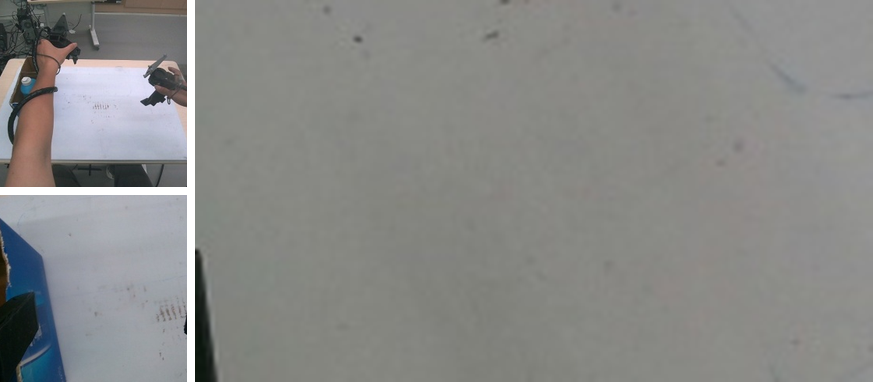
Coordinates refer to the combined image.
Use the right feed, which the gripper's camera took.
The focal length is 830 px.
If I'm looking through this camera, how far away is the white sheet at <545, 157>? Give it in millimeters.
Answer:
258 mm.
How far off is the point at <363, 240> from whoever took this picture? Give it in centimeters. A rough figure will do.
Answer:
25 cm.
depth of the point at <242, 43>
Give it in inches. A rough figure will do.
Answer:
10 in.
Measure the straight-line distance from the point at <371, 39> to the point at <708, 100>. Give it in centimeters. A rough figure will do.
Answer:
11 cm.
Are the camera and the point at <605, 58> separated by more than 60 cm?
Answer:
No.
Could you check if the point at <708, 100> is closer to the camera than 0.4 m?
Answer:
Yes.
